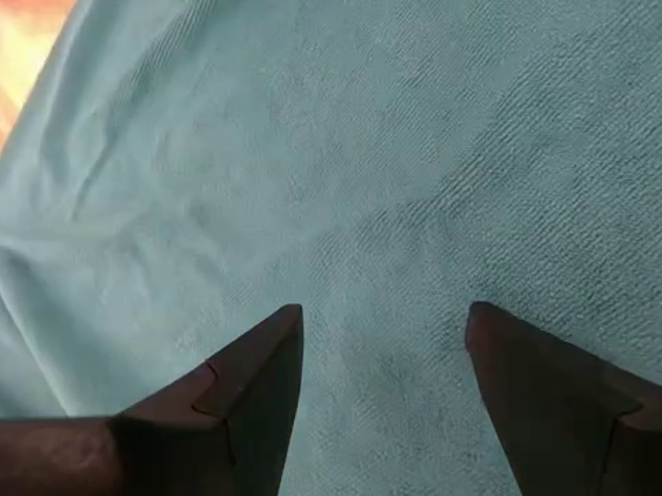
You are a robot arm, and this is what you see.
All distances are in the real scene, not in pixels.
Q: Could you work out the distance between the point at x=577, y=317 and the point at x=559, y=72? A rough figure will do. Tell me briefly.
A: ~58 millimeters
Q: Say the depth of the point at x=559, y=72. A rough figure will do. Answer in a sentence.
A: It's roughly 104 millimeters from the lens.
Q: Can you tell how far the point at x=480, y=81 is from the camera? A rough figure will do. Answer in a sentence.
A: I'd estimate 114 millimeters.
